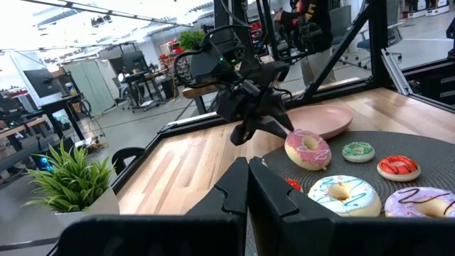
Query: If a reach ended at the white donut at (x=342, y=192) instead of the lilac donut at (x=422, y=201), which way must the arm go to fix it, right or left?
Result: right
Query: Camera's view: is leftward or rightward the way to push the lilac donut at (x=422, y=201) so it ends up touching the white donut at (x=342, y=192)?
Result: leftward
Query: If the photo is trimmed a little at a time from the bottom, which of the pink-frosted donut at (x=307, y=148) or the white donut at (x=342, y=192) gets cut off first?
Result: the white donut
Query: Coming at the pink-frosted donut at (x=307, y=148) from the side opposite the gripper: is that from the left or right in the image?
Result: right
Query: Coming at the pink-frosted donut at (x=307, y=148) from the side opposite the gripper: is that from the right or left in the image?
Result: right
